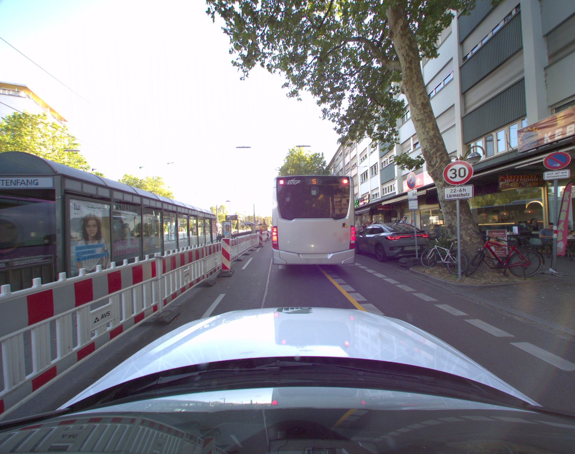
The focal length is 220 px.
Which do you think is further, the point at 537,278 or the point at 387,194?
the point at 387,194

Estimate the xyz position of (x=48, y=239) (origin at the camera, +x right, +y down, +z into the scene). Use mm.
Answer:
(-7170, 410, 6343)

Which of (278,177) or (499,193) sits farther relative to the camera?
(499,193)

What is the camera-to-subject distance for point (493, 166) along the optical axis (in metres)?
8.45

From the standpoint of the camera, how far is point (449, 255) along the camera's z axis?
5899mm

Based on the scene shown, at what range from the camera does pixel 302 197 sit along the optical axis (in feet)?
20.9

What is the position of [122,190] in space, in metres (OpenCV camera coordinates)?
(-5.20, -1.09, 6.63)

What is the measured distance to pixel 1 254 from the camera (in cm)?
525

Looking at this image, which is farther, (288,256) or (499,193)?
(499,193)

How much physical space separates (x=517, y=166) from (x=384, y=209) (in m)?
12.9

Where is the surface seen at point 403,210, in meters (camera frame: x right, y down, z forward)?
(10.08, -1.39, 19.33)

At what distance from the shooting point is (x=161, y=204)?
8.65 meters

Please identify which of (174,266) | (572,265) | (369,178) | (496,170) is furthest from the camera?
(369,178)

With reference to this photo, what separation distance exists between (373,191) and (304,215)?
22062 millimetres

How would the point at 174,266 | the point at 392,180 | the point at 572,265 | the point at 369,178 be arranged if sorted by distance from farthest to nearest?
the point at 369,178
the point at 392,180
the point at 572,265
the point at 174,266

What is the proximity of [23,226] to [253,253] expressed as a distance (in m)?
8.60

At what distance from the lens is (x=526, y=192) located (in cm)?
1190

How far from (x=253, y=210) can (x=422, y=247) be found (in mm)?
54071

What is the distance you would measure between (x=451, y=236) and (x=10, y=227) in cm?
1175

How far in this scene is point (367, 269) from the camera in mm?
7664

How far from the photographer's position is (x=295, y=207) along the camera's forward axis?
20.9 ft

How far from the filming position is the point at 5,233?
5321 mm

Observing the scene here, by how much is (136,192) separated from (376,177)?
2332 cm
